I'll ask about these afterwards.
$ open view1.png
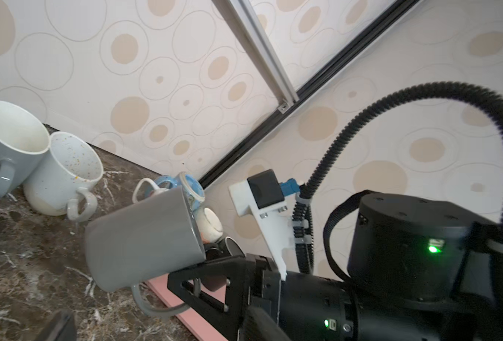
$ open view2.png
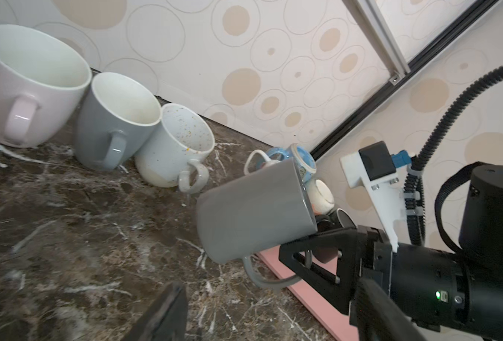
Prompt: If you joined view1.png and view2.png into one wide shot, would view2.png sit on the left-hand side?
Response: Yes

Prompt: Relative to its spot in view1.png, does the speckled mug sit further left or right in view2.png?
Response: Right

